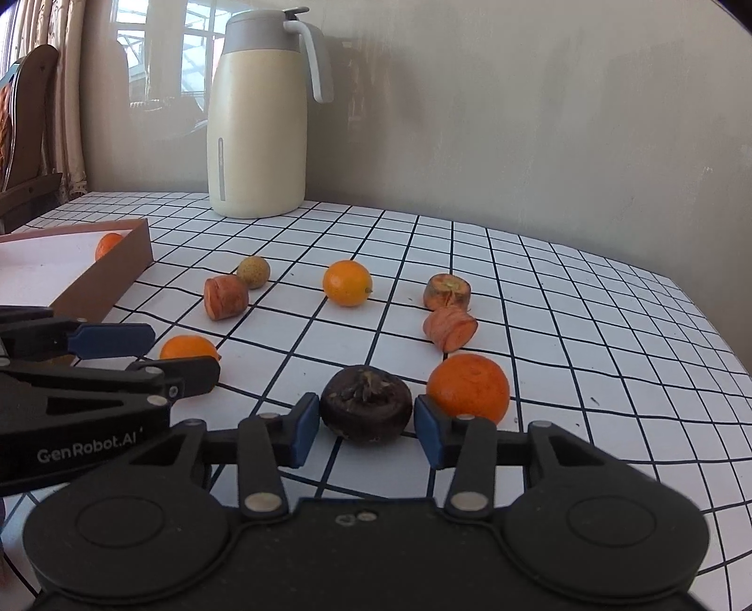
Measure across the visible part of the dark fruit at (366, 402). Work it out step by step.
Physical size: about 3.4 cm
Endpoints: (351, 442), (380, 369)
Apparent size = sqrt((380 - 351)^2 + (442 - 369)^2) = 79 px
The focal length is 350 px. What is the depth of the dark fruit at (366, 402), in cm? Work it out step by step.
Distance = focal length * physical size / apparent size = 350 * 3.4 / 79 = 15.1 cm
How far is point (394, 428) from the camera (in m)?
0.143
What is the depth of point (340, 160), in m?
0.475
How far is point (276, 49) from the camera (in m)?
0.305
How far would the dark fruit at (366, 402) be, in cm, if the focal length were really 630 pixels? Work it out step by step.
Distance = focal length * physical size / apparent size = 630 * 3.4 / 79 = 27.1 cm
